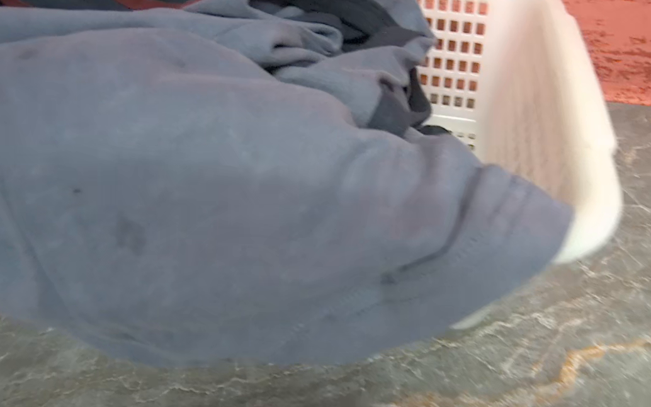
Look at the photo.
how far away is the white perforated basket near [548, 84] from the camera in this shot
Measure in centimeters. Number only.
21.8
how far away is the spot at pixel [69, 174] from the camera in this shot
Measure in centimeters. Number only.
12.8
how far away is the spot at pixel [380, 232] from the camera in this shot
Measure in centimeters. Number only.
12.2
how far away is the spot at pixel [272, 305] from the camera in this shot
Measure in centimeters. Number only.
13.2
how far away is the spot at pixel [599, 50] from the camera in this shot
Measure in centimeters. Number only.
37.1
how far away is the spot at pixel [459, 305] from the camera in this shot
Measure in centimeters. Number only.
13.1
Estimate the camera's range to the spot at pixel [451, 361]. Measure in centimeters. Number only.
21.1
